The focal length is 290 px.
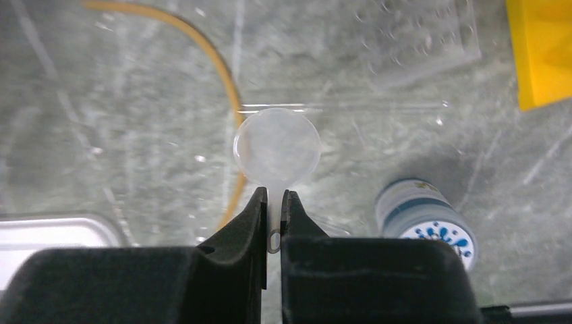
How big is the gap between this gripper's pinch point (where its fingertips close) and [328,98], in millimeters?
135

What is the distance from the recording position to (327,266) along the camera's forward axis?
3.3 cm

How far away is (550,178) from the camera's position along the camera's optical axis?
0.257 m

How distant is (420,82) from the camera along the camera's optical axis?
0.242 m

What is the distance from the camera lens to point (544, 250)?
28.1 cm

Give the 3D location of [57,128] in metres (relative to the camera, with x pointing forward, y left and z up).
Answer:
(0.297, 0.240, 0.033)

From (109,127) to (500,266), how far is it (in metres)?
0.417

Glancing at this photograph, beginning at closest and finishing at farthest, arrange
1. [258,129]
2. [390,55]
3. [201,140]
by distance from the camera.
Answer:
[258,129], [390,55], [201,140]

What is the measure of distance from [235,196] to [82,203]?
0.180 meters

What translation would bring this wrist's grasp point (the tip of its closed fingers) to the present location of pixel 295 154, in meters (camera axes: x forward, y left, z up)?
(0.063, -0.009, 0.023)

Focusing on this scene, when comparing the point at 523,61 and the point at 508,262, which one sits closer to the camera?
the point at 523,61

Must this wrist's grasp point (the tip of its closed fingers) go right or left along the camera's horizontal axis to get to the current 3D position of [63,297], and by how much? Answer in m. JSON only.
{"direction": "left", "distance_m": 0.018}

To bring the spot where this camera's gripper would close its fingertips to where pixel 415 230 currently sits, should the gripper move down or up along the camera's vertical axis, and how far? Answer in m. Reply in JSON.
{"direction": "down", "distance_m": 0.032}

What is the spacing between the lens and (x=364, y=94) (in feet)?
0.825

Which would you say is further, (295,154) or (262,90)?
(262,90)

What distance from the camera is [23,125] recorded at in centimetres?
30.0

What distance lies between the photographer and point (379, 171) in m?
0.272

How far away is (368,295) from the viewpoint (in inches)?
1.20

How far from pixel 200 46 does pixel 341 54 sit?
0.121m

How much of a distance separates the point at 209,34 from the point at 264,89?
0.066 m

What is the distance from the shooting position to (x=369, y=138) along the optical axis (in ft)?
0.864

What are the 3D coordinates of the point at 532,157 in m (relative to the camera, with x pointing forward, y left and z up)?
(0.253, -0.211, 0.003)

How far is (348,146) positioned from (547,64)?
0.159 metres

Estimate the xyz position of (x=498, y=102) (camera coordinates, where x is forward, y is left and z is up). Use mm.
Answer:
(241, -172, 48)

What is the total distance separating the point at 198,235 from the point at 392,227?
0.206 meters

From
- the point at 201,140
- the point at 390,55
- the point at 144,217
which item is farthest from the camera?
the point at 144,217
